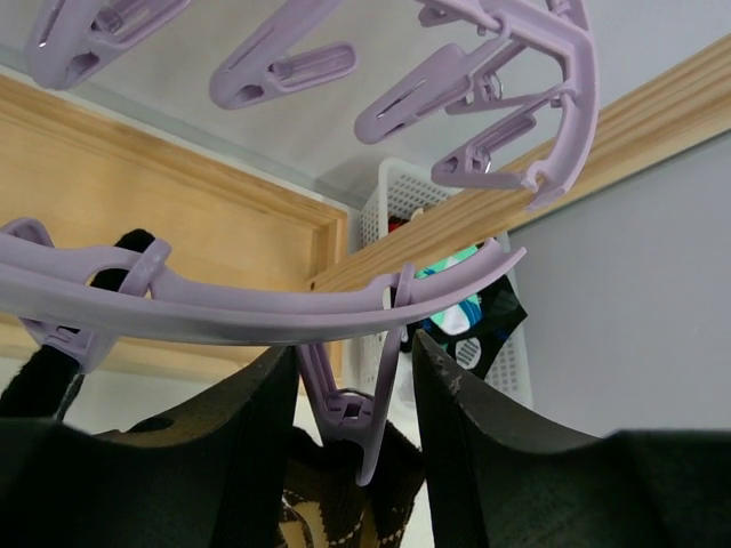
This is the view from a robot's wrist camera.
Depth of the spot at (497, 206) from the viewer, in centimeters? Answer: I'd say 34.5 cm.
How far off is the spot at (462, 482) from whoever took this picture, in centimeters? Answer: Depth: 7.3 cm.
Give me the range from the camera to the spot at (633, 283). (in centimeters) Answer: I'd estimate 59.5 cm.
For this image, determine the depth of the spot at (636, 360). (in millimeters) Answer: Maybe 568 mm.
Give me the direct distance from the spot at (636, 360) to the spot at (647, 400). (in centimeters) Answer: Approximately 5.0 cm.
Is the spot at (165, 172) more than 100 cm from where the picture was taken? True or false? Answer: false
